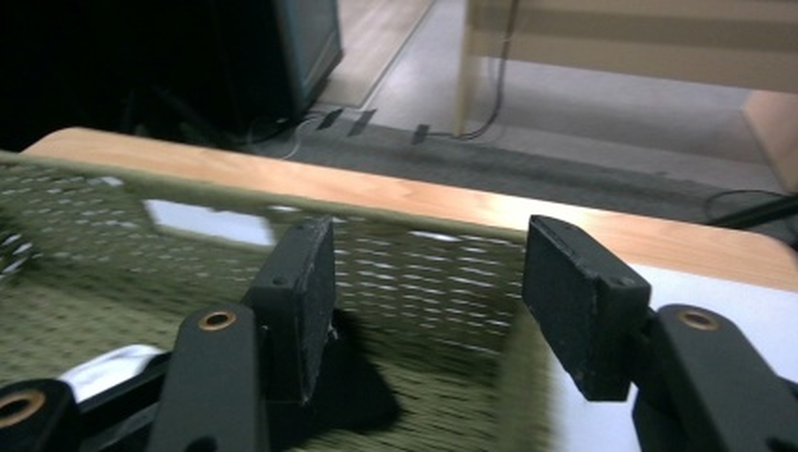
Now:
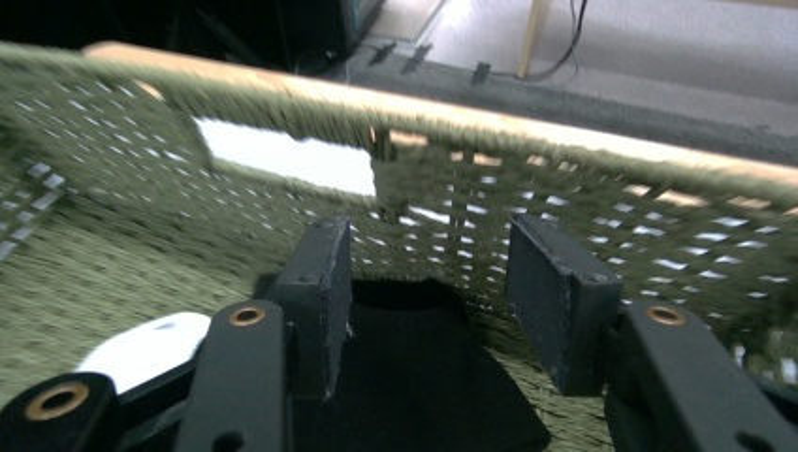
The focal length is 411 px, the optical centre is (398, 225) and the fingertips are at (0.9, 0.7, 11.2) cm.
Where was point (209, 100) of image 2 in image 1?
[156, 187]
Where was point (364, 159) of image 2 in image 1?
[266, 223]
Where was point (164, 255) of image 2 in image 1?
[117, 303]
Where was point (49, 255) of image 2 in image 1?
[16, 309]
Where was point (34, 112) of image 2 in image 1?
[11, 196]
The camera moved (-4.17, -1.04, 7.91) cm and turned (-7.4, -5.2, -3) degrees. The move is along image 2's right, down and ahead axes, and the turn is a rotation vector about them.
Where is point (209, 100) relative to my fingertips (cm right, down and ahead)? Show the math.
Match in image 1: (156, 187)
Lens distortion: small
Corrected for the turn = (156, 187) rotated by (7.4, 5.2, 3) degrees = (203, 124)
Parallax in y = 124 - 100 = 24 px
Pixels from centre = 124 - 225 = -101 px
Depth = (focal length * move down - pixels from centre * move ahead) / parallax = (411 * (-1.04) - (-101) * 7.91) / 24 = (-427.44 - (-798.91)) / 24 = 371.47 / 24 = 15.5 cm
Right of the camera = (x - centre x) * depth / focal length = (209 - 398) * 15.5 / 411 = -7.1 cm
Down from the camera = (y - centre y) * depth / focal length = (100 - 225) * 15.5 / 411 = -4.7 cm
Offset = (right, down, depth) - fingertips = (-7.1, -4.7, 15.5) - (0.9, 0.7, 11.2) = (-8.0, -5.4, 4.3) cm
Between the fingers? no
